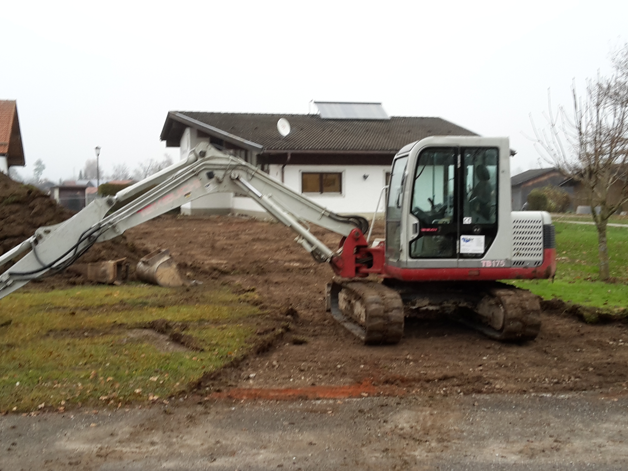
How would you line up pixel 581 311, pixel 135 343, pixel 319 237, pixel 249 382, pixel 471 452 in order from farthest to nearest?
pixel 319 237 → pixel 581 311 → pixel 135 343 → pixel 249 382 → pixel 471 452

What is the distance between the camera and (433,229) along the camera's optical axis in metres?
9.36

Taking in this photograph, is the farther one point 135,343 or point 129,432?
point 135,343

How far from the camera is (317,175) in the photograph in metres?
30.3

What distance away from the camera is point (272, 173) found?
29.9m

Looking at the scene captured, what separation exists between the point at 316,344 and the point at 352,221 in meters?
1.97

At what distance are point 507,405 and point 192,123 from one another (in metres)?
26.6

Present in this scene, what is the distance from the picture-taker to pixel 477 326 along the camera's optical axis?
10.4 metres

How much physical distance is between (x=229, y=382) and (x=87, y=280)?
845 centimetres

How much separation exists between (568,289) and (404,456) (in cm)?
937

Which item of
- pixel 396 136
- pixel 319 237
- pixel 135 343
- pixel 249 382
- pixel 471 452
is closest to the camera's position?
pixel 471 452

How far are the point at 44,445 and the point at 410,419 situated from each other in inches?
123

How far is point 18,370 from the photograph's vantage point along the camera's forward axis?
788cm

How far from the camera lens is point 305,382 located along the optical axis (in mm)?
7787

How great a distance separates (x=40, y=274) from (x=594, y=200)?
12.1m

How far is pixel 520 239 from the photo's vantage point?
31.5 ft

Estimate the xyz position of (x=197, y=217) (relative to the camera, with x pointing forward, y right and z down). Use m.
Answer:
(32.99, -5.30, -0.80)

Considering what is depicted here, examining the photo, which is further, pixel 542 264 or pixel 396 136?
pixel 396 136

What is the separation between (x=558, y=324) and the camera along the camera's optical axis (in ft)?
35.7

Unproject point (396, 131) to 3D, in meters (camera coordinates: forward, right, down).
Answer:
(32.98, 3.80, -4.75)

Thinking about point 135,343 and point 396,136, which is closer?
point 135,343

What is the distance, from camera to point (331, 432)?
6.20 meters

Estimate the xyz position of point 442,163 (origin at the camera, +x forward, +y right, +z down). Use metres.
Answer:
(9.37, 1.67, -0.94)
